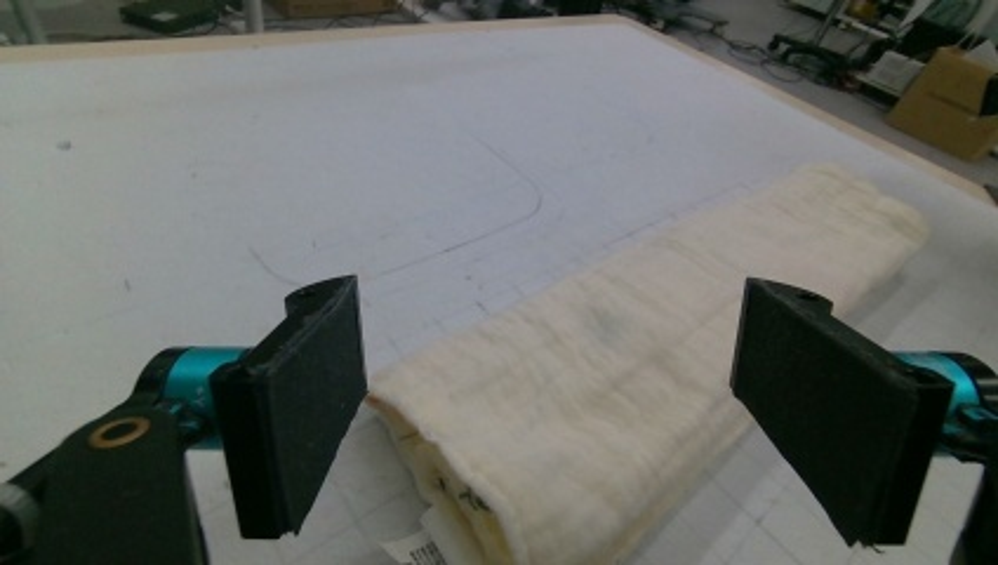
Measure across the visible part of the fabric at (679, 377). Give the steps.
Real size ≈ 8.3 cm
Opposite edges: (617, 253), (717, 453)
Apparent size = sqrt((717 - 617)^2 + (453 - 253)^2) = 224 px
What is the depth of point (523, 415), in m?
0.142
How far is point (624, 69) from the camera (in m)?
0.449
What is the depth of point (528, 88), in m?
0.375
